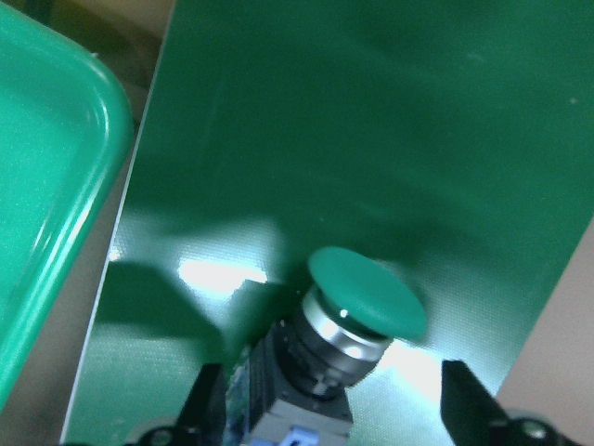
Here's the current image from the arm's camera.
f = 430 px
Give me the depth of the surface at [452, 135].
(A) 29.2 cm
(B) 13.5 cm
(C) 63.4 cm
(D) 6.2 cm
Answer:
B
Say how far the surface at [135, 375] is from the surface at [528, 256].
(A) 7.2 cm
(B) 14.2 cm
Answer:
B
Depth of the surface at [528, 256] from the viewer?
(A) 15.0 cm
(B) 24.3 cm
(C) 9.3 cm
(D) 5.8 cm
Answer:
A
